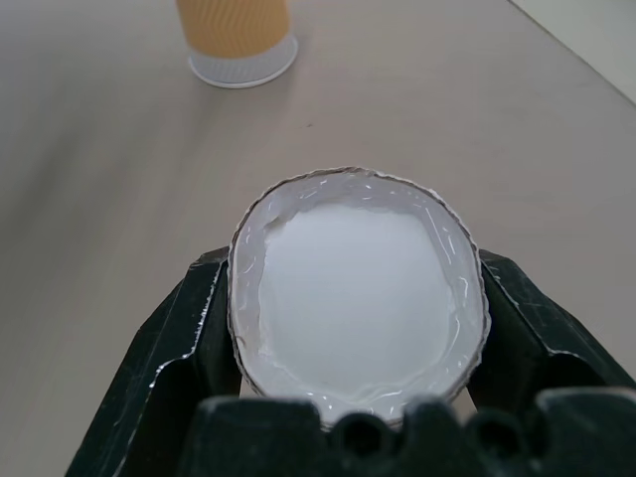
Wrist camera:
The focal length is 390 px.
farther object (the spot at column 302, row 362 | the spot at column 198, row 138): The spot at column 198, row 138
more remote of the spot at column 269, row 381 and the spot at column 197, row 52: The spot at column 197, row 52
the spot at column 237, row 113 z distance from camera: 9.0 inches
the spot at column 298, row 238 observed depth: 3.4 inches
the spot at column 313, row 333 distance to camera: 3.0 inches
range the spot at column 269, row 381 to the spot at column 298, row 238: 1.2 inches
